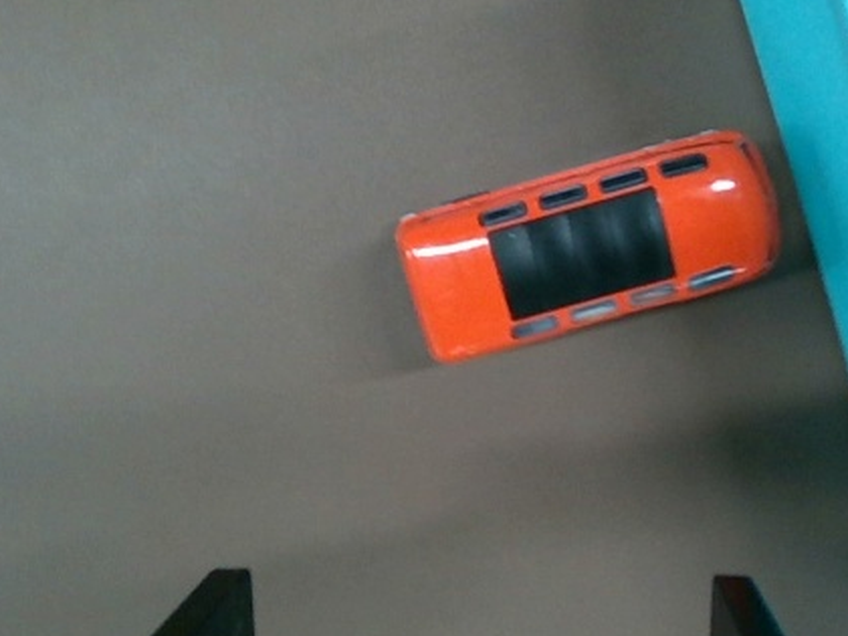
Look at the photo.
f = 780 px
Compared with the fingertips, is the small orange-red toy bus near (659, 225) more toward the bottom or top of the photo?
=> The small orange-red toy bus near (659, 225) is nearer the top of the photo than the fingertips.
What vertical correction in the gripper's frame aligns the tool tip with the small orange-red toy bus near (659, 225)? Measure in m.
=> Go 0.08 metres up.
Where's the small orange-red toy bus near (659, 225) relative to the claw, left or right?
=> Right, judging by the image.
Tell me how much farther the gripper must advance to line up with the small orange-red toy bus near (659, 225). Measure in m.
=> 0.08 metres from the fingertips.
